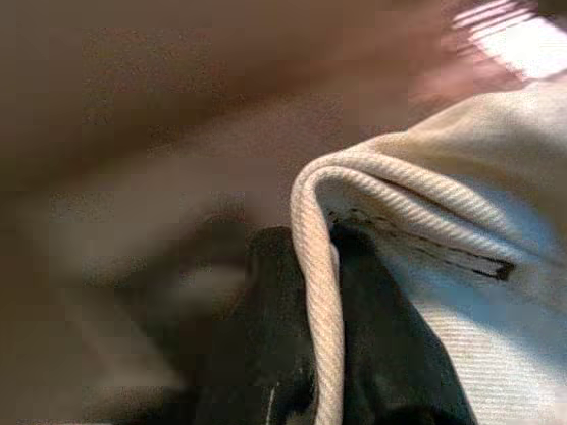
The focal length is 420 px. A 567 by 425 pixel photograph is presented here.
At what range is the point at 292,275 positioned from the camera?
0.226 feet

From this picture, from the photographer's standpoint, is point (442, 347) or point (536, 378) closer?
point (442, 347)

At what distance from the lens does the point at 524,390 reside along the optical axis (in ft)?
0.29

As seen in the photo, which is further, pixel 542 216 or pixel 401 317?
pixel 542 216

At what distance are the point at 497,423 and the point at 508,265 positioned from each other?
0.03m

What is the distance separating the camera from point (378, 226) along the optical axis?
0.258 feet

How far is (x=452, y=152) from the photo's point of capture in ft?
0.25

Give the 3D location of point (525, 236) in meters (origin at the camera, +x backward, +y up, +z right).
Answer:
(-0.082, -0.005, 0.048)

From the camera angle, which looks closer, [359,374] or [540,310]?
[359,374]

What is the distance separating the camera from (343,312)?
2.51 inches

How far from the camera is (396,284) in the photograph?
70 mm

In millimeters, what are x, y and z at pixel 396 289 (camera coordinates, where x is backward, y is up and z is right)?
(-68, -13, 18)

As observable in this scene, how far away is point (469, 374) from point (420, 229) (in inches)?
1.39

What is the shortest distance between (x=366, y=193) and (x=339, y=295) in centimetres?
1.9

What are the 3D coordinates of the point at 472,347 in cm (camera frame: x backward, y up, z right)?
(-8.9, -2.9, 4.1)

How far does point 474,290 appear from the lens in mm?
91

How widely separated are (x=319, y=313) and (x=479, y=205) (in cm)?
3.6

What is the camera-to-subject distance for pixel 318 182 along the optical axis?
0.243 ft

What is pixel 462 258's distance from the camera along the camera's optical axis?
0.08 meters

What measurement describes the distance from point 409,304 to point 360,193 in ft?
0.07
